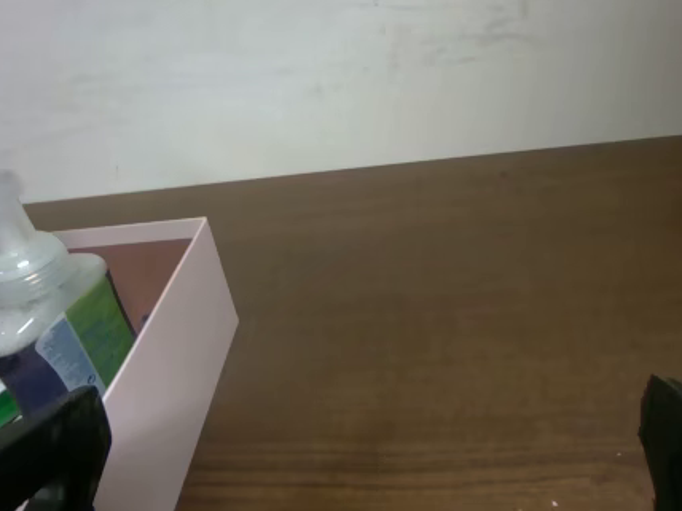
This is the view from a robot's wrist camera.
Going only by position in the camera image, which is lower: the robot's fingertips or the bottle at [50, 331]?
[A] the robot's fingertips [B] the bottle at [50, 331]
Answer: A
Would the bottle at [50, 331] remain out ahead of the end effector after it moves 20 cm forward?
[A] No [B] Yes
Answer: A
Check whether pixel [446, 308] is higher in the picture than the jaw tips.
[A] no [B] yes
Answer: B
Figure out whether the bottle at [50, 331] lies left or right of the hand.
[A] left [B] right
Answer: A
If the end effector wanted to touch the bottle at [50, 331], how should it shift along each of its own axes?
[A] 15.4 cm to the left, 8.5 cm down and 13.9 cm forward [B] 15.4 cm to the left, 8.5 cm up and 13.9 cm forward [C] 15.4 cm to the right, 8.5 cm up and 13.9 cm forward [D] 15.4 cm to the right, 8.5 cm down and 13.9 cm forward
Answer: A
